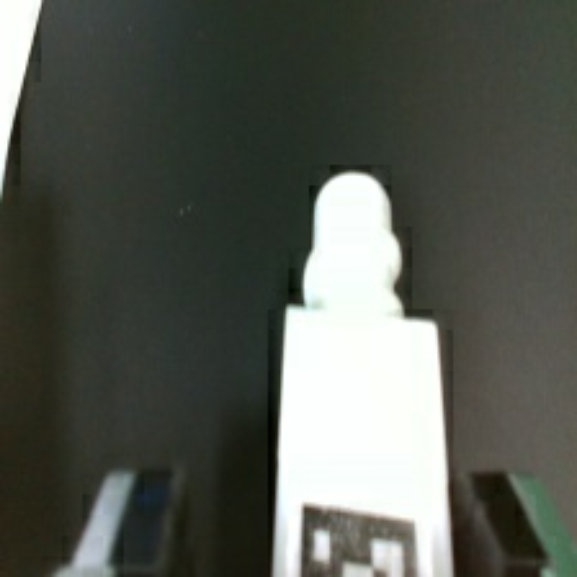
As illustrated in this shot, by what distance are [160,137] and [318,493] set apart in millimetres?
95

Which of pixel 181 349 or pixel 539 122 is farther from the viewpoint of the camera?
pixel 539 122

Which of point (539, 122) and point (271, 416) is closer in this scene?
point (271, 416)

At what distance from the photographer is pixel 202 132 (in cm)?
13.6

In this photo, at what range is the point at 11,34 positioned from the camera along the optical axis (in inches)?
5.72

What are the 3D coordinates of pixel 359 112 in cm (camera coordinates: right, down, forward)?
(2.3, -3.3, 13.8)

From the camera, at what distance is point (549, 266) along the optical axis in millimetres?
120

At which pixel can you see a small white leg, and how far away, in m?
(356,413), 0.073 m

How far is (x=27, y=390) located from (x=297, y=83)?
0.10 meters

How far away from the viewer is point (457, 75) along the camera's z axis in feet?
0.47

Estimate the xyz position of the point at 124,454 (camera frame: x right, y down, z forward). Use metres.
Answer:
(-0.043, 0.025, 0.105)

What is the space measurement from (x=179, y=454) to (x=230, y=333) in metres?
0.02

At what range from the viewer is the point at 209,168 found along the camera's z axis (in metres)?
0.13

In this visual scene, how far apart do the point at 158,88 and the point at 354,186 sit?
8.0 centimetres

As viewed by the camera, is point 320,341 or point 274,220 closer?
point 320,341

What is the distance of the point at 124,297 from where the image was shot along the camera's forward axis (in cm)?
11.8

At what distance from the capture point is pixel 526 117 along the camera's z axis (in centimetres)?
13.7

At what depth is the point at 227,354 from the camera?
0.11 meters
